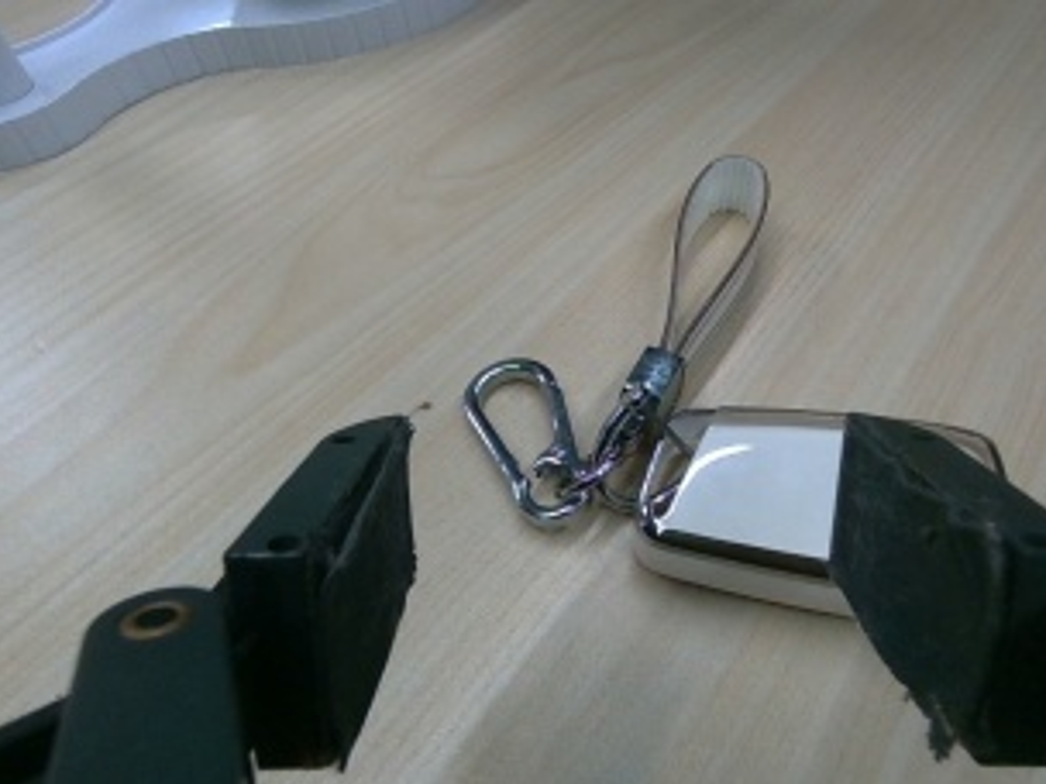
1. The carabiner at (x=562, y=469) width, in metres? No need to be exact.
about 0.02 m
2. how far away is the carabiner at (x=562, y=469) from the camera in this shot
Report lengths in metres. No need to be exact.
about 0.16 m
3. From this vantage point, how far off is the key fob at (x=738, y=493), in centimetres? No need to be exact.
about 14 cm
